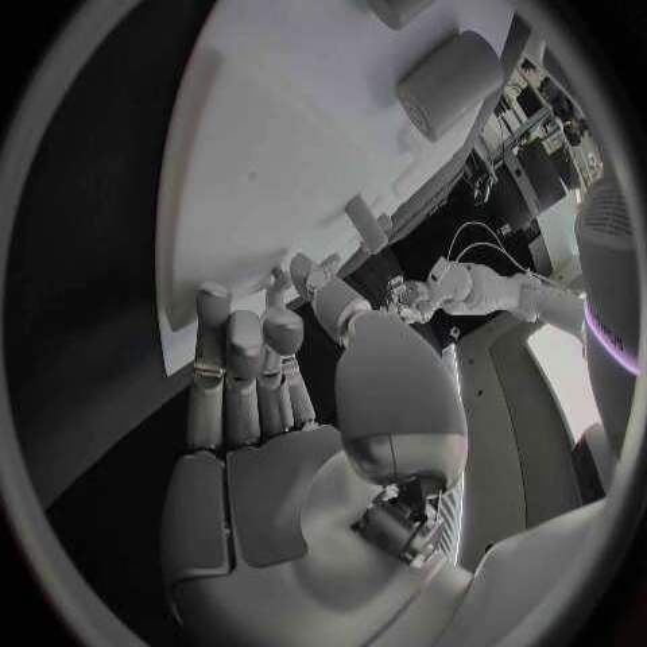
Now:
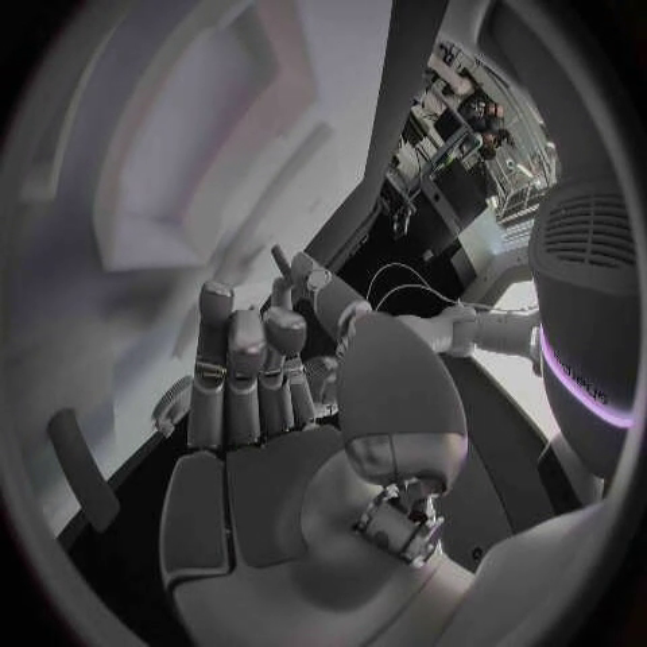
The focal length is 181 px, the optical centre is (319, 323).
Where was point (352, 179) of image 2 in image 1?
[456, 147]
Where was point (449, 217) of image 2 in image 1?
[529, 195]
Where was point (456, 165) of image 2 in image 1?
[537, 144]
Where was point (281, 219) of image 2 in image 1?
[427, 161]
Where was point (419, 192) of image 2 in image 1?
[502, 163]
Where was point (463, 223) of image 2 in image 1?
[541, 204]
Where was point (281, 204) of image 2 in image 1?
[432, 154]
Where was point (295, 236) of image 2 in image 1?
[423, 175]
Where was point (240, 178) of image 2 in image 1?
[427, 138]
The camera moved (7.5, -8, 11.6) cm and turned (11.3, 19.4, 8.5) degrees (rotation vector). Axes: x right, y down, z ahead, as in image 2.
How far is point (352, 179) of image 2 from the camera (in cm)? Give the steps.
Match in image 1: (456, 147)
Lens distortion: too large to triangulate
Depth ≈ 18.8 cm
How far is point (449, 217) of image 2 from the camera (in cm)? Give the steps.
Match in image 1: (529, 195)
Lens distortion: too large to triangulate
Depth ≈ 82.7 cm
